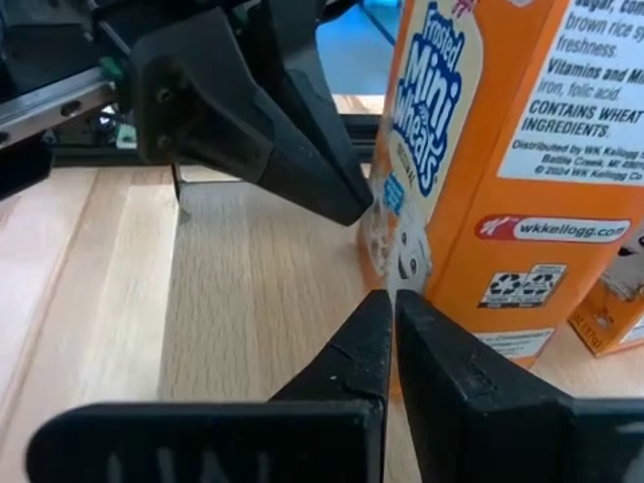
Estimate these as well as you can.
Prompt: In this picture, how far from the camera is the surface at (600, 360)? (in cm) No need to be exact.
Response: About 14 cm

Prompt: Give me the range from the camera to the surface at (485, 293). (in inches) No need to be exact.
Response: About 4 in

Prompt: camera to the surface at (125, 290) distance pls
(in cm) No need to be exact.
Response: About 34 cm

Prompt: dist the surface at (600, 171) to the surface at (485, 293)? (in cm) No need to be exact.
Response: About 4 cm

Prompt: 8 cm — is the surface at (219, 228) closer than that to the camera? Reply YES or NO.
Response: NO

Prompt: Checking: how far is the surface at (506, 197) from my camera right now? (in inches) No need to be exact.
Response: About 3 in

